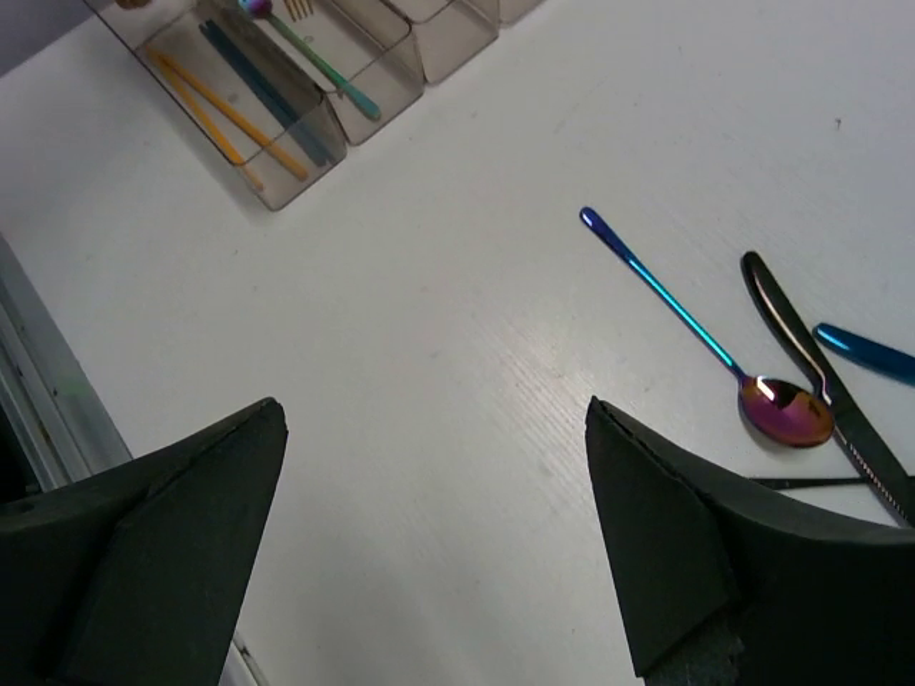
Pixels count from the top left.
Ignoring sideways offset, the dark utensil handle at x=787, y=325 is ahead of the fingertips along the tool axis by 155 mm.
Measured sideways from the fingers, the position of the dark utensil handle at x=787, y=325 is 214 mm to the right.
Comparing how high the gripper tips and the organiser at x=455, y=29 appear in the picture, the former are lower.
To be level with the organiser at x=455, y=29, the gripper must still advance 357 mm.
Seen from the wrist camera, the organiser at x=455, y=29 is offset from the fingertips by 2 mm to the right.
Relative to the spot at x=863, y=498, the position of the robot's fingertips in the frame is higher.
